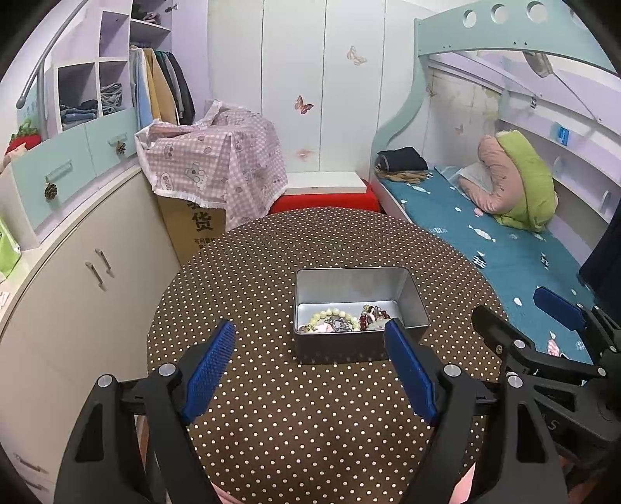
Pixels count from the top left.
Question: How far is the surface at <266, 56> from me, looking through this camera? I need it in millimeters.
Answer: 1112 mm

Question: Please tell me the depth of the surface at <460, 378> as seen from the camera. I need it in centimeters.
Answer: 6.6 cm

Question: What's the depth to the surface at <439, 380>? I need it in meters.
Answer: 0.071 m

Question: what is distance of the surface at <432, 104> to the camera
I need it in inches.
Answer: 52.7 in

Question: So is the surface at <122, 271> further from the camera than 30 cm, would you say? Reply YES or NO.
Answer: YES

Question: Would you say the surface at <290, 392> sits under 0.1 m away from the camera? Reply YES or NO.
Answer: NO

